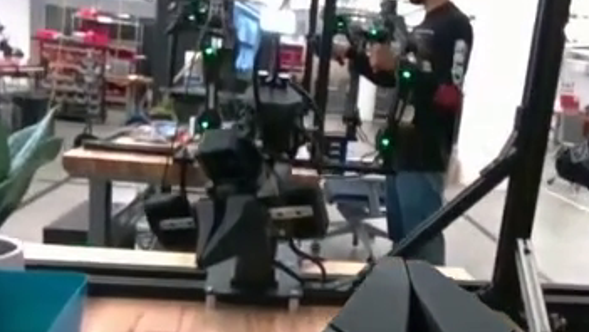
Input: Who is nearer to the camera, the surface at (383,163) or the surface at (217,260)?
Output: surface at (217,260)
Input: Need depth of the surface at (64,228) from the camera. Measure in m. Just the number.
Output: 2.29
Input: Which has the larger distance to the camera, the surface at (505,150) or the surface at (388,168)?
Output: surface at (388,168)
